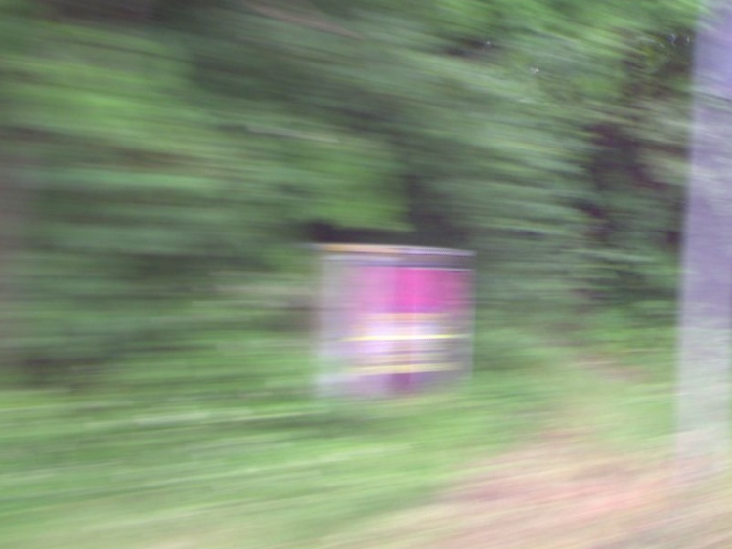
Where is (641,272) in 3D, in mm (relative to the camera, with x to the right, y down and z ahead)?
(2538, -23, 8757)

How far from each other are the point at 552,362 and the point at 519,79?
6.62ft

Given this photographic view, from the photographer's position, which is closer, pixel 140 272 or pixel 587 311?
pixel 140 272

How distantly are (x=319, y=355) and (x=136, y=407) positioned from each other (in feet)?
3.35

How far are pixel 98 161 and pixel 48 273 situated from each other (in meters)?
0.53

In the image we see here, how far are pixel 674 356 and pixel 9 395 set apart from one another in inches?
211

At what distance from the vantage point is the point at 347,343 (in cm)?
550

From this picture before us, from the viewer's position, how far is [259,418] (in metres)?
4.62

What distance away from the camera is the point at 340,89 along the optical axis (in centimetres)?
548

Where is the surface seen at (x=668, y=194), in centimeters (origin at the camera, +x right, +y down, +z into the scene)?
(269, -68, 845)

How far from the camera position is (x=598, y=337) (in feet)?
26.4

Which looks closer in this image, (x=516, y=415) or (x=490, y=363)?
(x=516, y=415)

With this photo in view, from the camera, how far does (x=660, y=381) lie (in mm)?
6529

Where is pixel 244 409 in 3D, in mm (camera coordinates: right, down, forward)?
(-557, 604, 4542)

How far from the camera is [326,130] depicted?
593cm

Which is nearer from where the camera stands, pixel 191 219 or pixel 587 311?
pixel 191 219

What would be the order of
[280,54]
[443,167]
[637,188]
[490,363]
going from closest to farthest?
[280,54] < [443,167] < [490,363] < [637,188]

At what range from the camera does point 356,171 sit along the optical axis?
21.1 ft

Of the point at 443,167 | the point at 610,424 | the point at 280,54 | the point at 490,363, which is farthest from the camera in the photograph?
the point at 490,363

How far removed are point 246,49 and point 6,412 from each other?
2.17 m

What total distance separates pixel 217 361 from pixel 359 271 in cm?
117

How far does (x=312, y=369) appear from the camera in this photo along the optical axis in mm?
4598

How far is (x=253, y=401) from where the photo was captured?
4611mm
